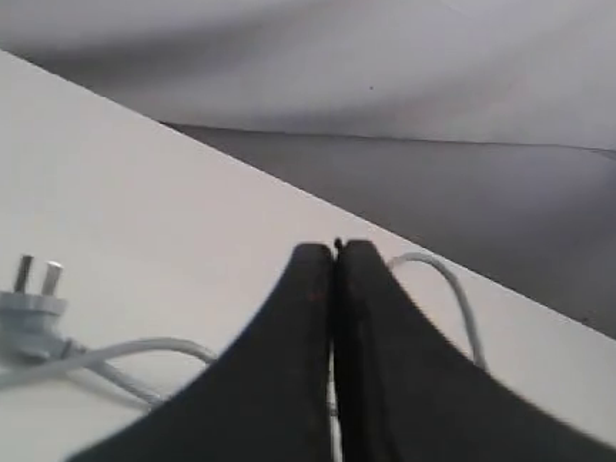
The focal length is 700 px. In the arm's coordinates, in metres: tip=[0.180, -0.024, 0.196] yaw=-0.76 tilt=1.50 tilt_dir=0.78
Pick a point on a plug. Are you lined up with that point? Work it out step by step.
Plug: pixel (30, 301)
Going straight down, the gripper lands: below the picture
Error right in the picture ≈ -0.062 m
Error up in the picture ≈ 0.200 m
Picture right, in the arm's axes = (cos(yaw), sin(yaw)) = (cos(-0.76), sin(-0.76)) = (0.725, -0.689)
Picture up, in the arm's axes = (-sin(yaw), cos(yaw)) = (0.689, 0.725)
Move = error right × picture right + error up × picture up = -0.062 × (0.725, -0.689) + 0.200 × (0.689, 0.725) = (0.093, 0.188) m
Goal = tip + move = (0.180, -0.024) + (0.093, 0.188) = (0.273, 0.164) m
Length of the move = √(0.093² + 0.188²) = 0.210 m
Lined up (within 0.02 m)? 0.210 ≥ 0.02, so no
